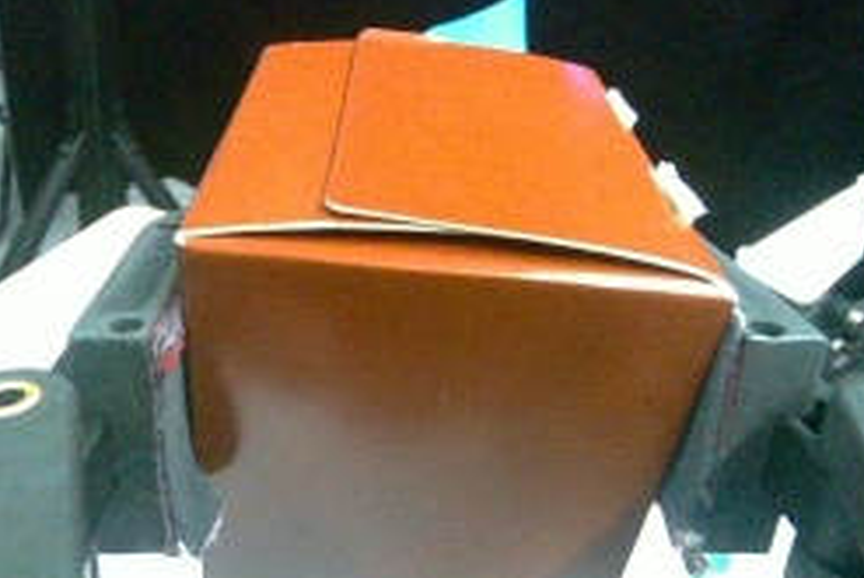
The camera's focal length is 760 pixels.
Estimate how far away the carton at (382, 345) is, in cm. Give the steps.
True span ~ 5.3 cm
Edge pixels: (190, 345), (715, 345)
Apparent span = 715 - 190 = 525 px
Depth = focal length * true span / apparent span = 760 * 5.3 / 525 = 7.7 cm
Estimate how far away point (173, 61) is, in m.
1.52
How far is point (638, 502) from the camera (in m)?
0.09
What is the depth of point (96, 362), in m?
0.07
